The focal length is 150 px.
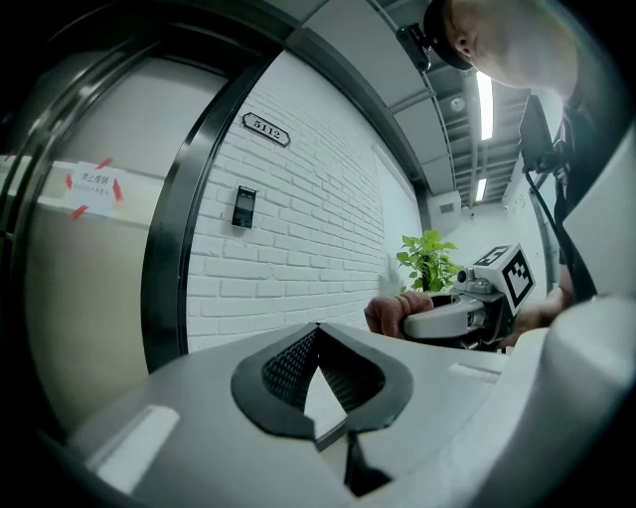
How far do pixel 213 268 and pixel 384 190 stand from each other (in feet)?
5.808

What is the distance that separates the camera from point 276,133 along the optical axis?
0.638m

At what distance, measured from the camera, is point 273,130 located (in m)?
0.629

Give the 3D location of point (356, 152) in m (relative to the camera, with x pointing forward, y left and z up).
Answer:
(1.248, -0.357, 0.952)

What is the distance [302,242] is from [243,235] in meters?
0.267

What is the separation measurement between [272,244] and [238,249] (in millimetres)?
136

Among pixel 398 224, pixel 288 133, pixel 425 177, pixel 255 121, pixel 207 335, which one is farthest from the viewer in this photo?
pixel 425 177

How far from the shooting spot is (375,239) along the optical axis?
122.4 cm

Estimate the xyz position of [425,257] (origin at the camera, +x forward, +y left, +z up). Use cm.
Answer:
(121.5, -99.0, -4.9)

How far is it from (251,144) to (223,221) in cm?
38.9

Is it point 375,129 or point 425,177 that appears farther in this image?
point 425,177

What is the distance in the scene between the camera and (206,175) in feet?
1.343

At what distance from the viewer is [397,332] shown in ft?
0.467

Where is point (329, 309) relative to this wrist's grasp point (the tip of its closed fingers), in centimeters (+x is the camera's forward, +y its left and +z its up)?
(65.0, -4.9, -24.7)

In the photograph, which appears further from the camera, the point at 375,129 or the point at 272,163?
the point at 375,129

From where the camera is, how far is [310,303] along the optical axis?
2.237 ft

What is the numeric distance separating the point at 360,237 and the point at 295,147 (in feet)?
2.352

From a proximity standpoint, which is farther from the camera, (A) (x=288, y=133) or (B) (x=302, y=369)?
(A) (x=288, y=133)

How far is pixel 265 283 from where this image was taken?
54.6 cm

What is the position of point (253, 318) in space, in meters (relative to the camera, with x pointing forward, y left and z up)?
(0.495, 0.235, -0.244)

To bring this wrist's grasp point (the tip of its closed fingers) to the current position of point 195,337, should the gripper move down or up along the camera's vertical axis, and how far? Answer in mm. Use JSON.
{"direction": "down", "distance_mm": 214}

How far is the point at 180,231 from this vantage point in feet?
1.105

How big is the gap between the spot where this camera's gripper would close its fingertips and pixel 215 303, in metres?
0.471

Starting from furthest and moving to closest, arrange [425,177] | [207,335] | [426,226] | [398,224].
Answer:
1. [426,226]
2. [425,177]
3. [398,224]
4. [207,335]

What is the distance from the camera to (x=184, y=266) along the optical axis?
13.78 inches

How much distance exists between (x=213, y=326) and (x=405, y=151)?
363.4cm

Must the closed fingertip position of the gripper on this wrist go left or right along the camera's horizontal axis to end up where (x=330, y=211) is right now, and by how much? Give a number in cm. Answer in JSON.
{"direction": "right", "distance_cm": 6.1}
